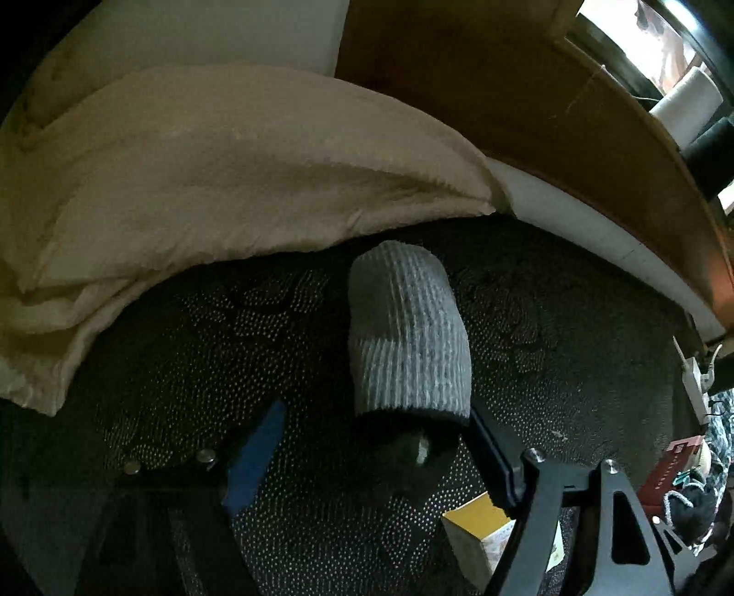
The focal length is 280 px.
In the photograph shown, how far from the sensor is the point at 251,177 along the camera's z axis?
11.1 centimetres

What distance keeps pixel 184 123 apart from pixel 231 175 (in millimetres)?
40

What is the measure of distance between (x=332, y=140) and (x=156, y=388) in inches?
6.14

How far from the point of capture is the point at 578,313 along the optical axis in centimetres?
19.4

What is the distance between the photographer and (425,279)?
0.380ft

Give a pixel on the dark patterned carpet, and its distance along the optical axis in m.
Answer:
[573,321], 0.189 m

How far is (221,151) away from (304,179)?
44 millimetres

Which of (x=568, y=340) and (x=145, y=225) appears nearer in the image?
(x=145, y=225)

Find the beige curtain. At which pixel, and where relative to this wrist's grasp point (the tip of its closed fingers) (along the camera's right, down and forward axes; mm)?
(206, 184), offset (-75, -98, -28)

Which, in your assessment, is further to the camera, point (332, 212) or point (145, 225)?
point (332, 212)

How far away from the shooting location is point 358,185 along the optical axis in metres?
0.138

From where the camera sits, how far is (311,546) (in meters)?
0.106

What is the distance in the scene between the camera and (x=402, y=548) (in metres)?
0.113

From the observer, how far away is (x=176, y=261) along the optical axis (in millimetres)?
114

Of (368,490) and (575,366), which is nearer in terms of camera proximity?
(368,490)

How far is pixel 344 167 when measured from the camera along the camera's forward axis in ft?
0.414

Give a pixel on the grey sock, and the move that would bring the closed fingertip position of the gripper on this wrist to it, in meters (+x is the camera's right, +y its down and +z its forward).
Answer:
[408,335], offset (0.014, -0.030, -0.027)

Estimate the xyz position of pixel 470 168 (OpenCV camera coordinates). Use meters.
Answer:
(0.068, -0.104, 0.163)

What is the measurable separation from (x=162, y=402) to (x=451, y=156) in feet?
0.716

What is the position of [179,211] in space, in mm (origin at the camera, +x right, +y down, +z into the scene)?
(-89, -52, 102)
